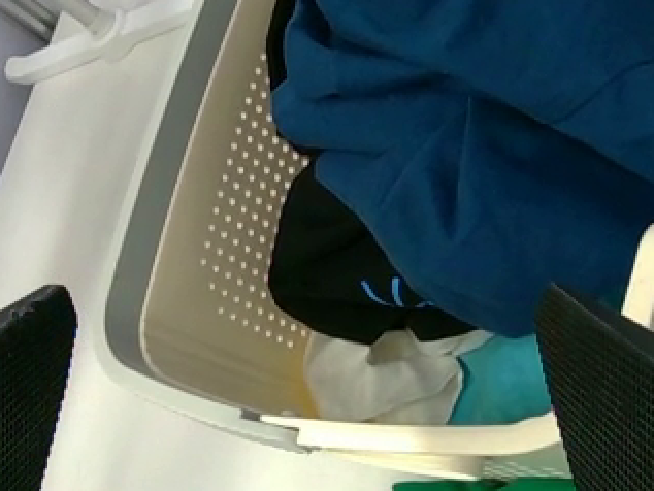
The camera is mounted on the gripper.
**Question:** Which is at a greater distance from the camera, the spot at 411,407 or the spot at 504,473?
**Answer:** The spot at 411,407

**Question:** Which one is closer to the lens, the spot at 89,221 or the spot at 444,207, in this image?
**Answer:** The spot at 444,207

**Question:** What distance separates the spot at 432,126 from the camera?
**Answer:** 34.4cm

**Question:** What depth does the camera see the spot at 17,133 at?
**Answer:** 98.9cm

